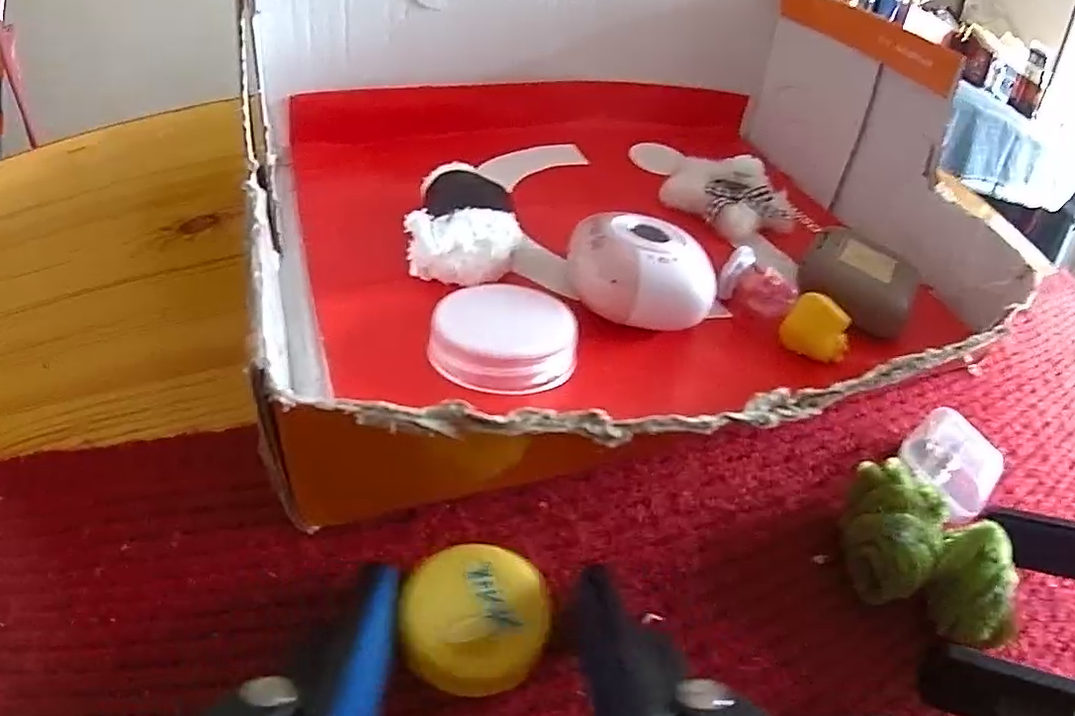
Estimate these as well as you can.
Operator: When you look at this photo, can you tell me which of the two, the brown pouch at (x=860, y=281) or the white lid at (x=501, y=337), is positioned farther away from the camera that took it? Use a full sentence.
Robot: Of the brown pouch at (x=860, y=281) and the white lid at (x=501, y=337), the more distant from the viewpoint is the brown pouch.
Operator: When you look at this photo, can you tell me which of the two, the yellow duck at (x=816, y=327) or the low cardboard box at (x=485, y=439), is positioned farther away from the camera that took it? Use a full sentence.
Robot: Of the yellow duck at (x=816, y=327) and the low cardboard box at (x=485, y=439), the more distant from the viewpoint is the yellow duck.
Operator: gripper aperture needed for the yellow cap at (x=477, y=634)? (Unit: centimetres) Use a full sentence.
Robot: The estimated width of the yellow cap at (x=477, y=634) is 2.9 centimetres.
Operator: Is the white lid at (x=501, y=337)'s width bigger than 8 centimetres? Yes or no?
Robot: No
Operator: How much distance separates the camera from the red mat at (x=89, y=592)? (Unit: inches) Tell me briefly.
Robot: The depth of the red mat at (x=89, y=592) is 4.6 inches.
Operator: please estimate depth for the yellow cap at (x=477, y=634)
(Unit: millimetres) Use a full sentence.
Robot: The z-distance from the camera to the yellow cap at (x=477, y=634) is 109 millimetres.
